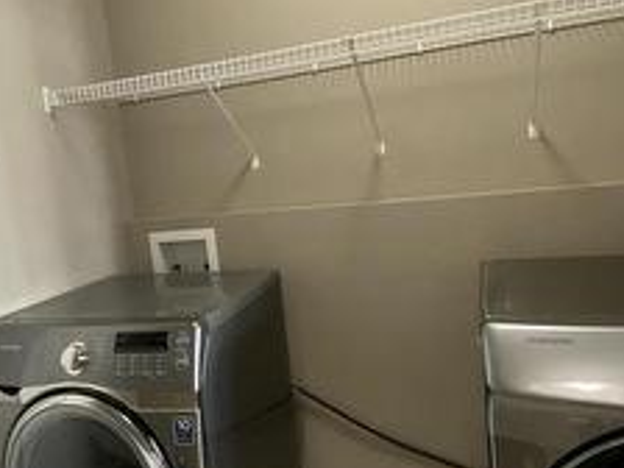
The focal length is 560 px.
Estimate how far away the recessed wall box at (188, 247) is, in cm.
218.6
